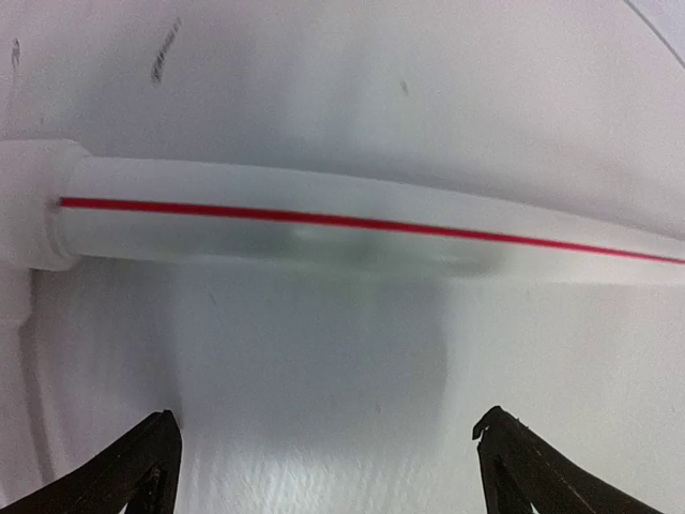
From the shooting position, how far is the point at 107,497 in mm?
54

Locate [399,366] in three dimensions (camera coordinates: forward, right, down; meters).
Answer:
(0.121, 0.023, 0.040)

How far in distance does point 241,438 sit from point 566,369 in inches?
5.62

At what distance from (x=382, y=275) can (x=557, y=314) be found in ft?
0.289

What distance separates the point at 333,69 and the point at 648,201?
19.4cm

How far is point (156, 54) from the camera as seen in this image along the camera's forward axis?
10.4 centimetres

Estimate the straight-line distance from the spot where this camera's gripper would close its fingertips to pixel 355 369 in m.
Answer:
0.027

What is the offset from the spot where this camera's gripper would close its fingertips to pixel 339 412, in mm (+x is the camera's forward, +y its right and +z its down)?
(22, 2, 3)

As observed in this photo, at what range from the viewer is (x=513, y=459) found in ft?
0.236

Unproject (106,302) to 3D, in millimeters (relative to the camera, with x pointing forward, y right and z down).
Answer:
(98, -71, 16)

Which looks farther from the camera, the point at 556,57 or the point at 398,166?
the point at 556,57

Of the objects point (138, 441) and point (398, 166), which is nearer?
point (138, 441)

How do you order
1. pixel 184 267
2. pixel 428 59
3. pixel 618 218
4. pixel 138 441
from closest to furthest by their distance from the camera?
pixel 138 441
pixel 184 267
pixel 428 59
pixel 618 218

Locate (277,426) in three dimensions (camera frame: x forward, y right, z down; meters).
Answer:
(0.111, -0.019, 0.059)

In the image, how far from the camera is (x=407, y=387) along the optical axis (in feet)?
0.397

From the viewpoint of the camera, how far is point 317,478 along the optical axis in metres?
0.114

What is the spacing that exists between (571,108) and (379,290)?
137 mm

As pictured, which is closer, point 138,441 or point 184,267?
point 138,441

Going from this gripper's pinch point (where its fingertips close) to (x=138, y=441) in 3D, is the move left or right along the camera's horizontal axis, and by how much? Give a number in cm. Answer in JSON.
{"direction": "left", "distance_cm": 4.9}

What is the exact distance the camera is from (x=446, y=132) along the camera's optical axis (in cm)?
12.9

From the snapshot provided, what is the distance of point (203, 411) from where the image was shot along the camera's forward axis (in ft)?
0.346

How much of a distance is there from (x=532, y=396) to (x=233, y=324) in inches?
5.02

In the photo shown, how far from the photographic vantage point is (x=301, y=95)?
0.117 meters

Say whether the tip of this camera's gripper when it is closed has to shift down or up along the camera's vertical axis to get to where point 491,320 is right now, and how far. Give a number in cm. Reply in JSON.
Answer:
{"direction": "up", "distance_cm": 2.5}

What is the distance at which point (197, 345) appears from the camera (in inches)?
4.15

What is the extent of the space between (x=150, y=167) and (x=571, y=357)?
7.18 inches

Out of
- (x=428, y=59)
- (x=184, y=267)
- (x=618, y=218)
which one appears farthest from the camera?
(x=618, y=218)
